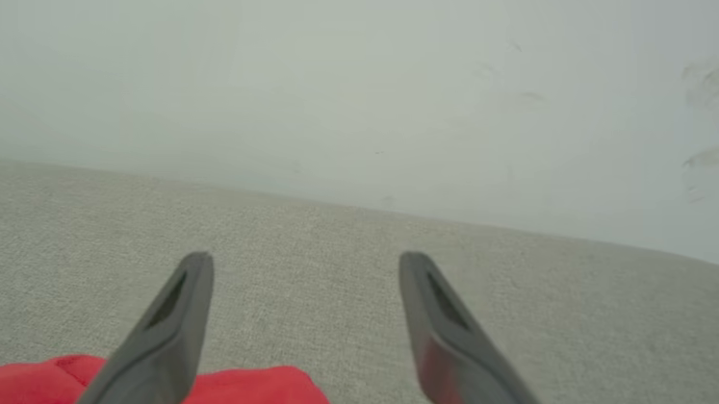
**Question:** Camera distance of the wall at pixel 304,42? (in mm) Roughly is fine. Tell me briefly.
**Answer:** I'd say 571 mm.

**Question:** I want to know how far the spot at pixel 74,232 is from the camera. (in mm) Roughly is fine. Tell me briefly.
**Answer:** Its depth is about 362 mm.

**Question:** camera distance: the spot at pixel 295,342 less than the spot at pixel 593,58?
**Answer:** yep

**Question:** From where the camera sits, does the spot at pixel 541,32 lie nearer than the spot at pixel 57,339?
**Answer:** nope

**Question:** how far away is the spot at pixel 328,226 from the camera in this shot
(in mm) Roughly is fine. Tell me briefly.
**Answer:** The camera is 415 mm from the spot at pixel 328,226.

